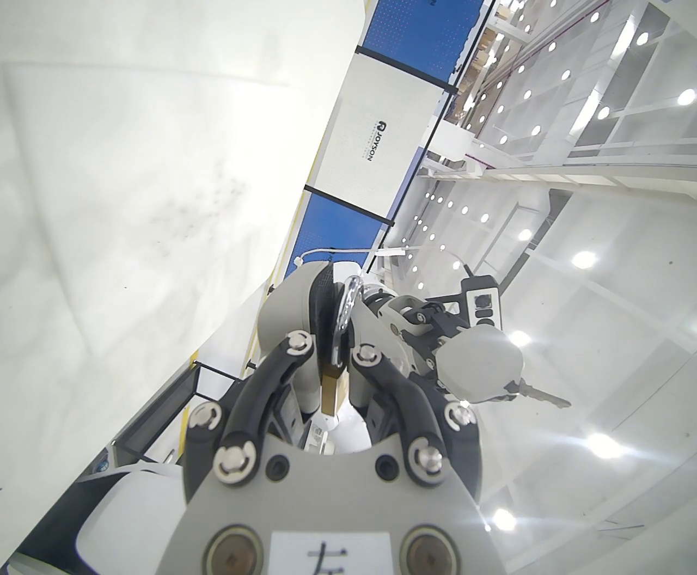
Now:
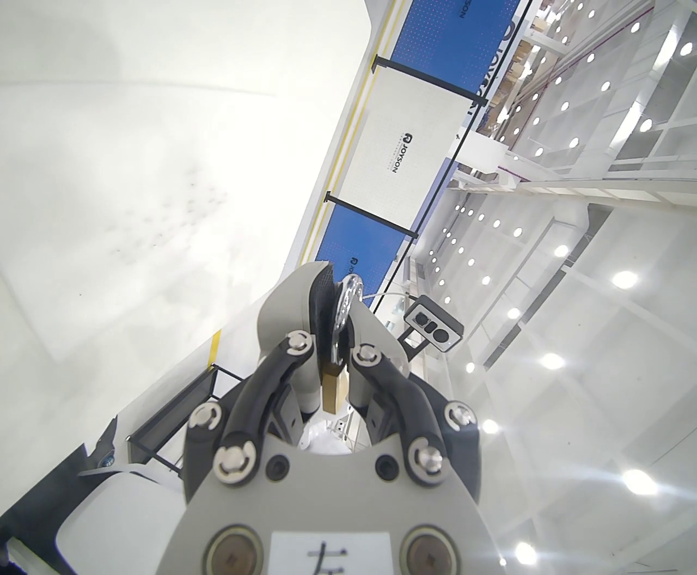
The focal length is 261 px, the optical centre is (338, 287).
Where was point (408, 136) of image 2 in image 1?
[382, 124]
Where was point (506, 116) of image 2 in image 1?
[472, 104]
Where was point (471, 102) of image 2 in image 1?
[442, 91]
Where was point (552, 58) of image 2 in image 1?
[516, 46]
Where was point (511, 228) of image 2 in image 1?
[478, 214]
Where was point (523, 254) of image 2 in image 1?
[490, 239]
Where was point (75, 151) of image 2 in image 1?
[134, 140]
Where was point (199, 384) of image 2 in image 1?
[182, 382]
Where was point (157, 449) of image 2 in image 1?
[144, 451]
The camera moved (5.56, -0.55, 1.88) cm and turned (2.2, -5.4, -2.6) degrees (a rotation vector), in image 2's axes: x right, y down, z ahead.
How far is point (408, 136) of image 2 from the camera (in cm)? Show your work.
Same point in image 1: (382, 124)
Lens distortion: small
Corrected for the turn = (382, 124) rotated by (-2.2, 5.4, 2.6) degrees = (414, 137)
Disparity in x = 414 - 408 = 6 px, too small to triangulate
Estimated depth ≈ 262.5 cm
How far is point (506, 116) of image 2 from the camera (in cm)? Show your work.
Same point in image 1: (472, 104)
Lens distortion: too large to triangulate
Estimated depth ≈ 1130.1 cm
